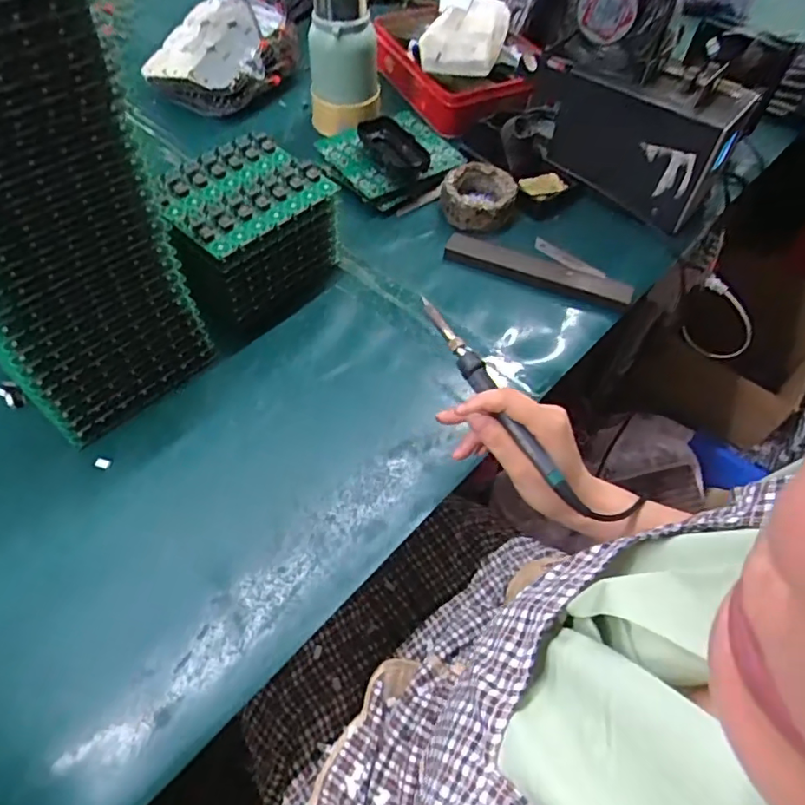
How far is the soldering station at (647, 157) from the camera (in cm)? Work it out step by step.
Endpoints: (541, 72), (723, 167)
True size ~ 24.6 cm
Size in pixels = sqrt((723 - 541)**2 + (167 - 72)**2) = 205 px
Focal length ~ 580 px
Depth = focal length * true size / size in pixels = 580 * 24.6 / 205 = 69.6 cm
